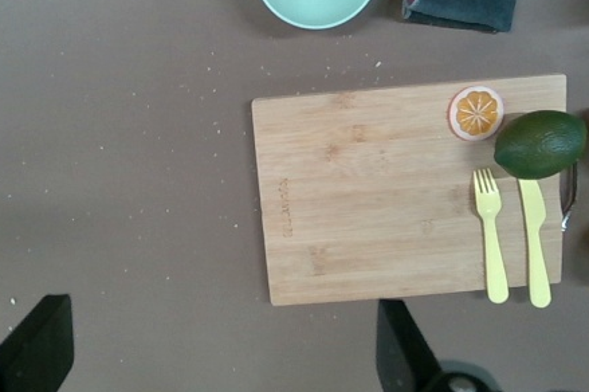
**Question:** Would a 20 cm advance of the TCP along its approach vector fall short of the cutting board seen at column 365, row 169? True or false?
**Answer:** true

**Question:** Which way should I jog the tool to line it up with the cutting board seen at column 365, row 169, left or right? Reply in plain English.
**Answer:** For the cutting board seen at column 365, row 169, it's right.

